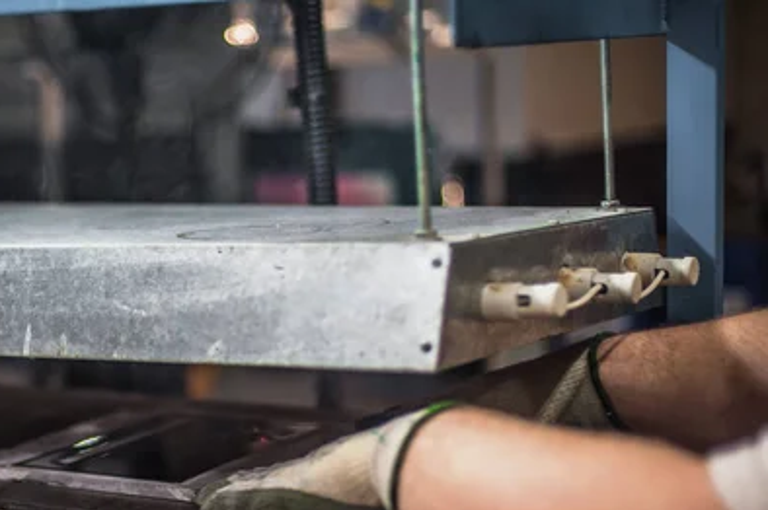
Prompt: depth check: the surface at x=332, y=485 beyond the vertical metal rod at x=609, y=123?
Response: No

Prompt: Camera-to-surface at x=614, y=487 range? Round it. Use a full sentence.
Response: Judging by eye, the surface at x=614, y=487 is 4 feet from the camera.

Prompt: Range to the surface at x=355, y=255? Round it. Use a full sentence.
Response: The surface at x=355, y=255 has a depth from the camera of 5 feet.

